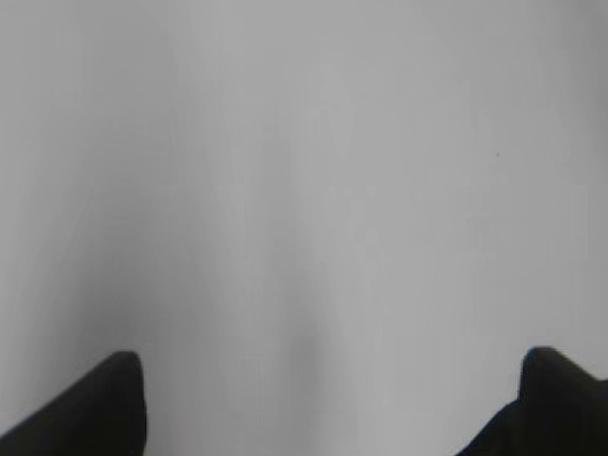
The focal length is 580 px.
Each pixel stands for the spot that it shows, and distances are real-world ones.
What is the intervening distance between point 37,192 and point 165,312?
102mm

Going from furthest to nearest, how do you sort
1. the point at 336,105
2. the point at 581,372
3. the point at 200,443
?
the point at 336,105, the point at 200,443, the point at 581,372

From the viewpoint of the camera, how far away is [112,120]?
34.5cm

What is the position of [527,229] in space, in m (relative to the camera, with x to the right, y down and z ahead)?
(0.129, 0.001, 0.332)

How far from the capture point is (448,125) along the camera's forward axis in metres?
0.350

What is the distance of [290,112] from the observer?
1.149 feet

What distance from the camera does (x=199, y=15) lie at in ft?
1.206

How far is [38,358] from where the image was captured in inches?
12.00

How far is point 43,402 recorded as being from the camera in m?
0.299

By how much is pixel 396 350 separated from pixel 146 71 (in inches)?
8.71

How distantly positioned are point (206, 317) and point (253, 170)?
89mm

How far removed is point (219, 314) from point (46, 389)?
0.093 m

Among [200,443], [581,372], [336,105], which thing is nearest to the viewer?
[581,372]

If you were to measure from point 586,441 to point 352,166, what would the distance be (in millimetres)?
259

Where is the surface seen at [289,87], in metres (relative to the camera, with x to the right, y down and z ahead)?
(-0.009, -0.086, 0.355)

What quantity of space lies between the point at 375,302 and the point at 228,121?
0.451ft

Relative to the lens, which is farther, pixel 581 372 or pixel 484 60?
pixel 484 60

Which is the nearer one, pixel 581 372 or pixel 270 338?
pixel 581 372

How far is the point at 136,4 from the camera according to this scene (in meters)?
0.369

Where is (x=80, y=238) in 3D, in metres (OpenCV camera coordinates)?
(-0.123, 0.006, 0.324)

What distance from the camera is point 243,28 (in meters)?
0.366

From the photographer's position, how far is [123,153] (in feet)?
1.115

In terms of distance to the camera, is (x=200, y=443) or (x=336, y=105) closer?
(x=200, y=443)
